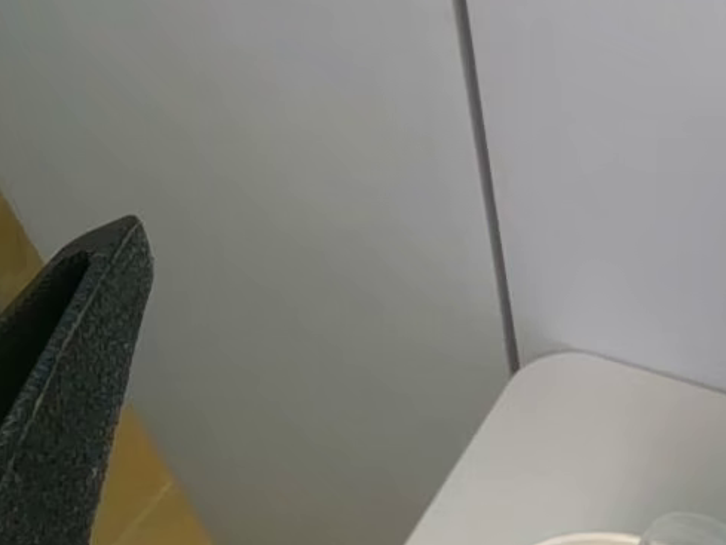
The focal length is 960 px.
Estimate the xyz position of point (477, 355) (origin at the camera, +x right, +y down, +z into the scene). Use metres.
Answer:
(0.061, 0.044, 0.501)

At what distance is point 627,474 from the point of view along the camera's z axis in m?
0.386

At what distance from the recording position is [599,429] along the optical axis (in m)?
0.403

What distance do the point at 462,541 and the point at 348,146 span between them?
0.181 m

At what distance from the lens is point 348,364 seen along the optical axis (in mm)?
602

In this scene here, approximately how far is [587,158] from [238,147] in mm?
209

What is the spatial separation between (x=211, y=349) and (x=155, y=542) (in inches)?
32.17

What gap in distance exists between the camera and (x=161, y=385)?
0.828 m

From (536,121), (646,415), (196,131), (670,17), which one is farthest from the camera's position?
(196,131)

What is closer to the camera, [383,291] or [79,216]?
[383,291]

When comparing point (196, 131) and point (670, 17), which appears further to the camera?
point (196, 131)

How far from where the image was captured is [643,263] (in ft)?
1.221

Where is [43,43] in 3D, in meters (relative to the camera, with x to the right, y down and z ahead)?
(-0.173, -0.125, 0.542)

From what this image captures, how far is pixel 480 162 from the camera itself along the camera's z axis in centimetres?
39.0

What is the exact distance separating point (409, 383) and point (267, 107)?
0.642ft

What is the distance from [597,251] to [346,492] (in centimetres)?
42.0

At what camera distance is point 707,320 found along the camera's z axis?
0.374m

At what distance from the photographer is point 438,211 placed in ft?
1.416

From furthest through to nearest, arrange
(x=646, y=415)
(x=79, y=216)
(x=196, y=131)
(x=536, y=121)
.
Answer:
1. (x=79, y=216)
2. (x=196, y=131)
3. (x=646, y=415)
4. (x=536, y=121)

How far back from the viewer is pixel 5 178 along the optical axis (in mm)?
708

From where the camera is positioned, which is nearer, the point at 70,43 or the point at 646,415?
the point at 646,415

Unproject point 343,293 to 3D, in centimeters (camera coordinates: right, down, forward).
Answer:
(-0.9, 1.2, 54.4)

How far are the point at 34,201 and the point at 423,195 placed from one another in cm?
38.3
